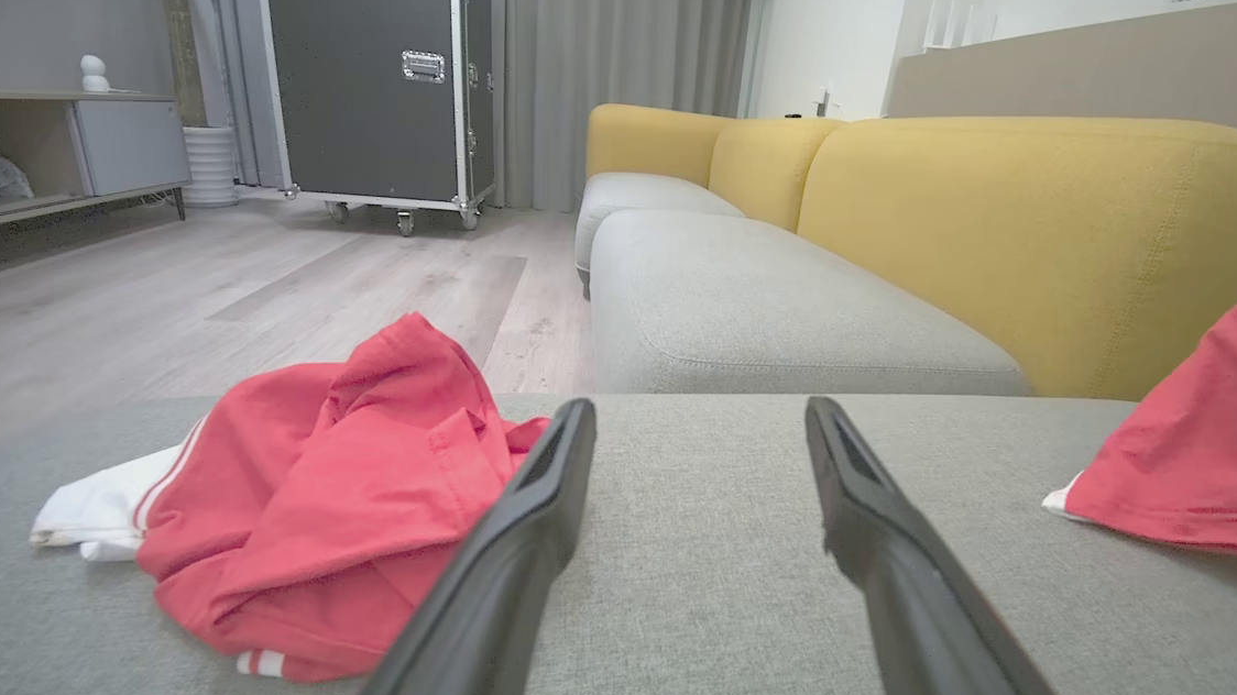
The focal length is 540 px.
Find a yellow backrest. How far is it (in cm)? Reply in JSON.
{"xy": [1085, 231], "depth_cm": 71.6}
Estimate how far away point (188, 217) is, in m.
2.172
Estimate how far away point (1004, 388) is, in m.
0.716
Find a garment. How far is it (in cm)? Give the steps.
Pixel: (351, 456)
Edges: (204, 640), (440, 335)
Apparent size = √((440 − 204)² + (640 − 335)²) = 386 px
Actual size ≈ 14.3 cm
Distance from the camera = focal length × actual size ÷ apparent size = 540 × 14.3 ÷ 386 = 20.0 cm
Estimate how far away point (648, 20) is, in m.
3.082
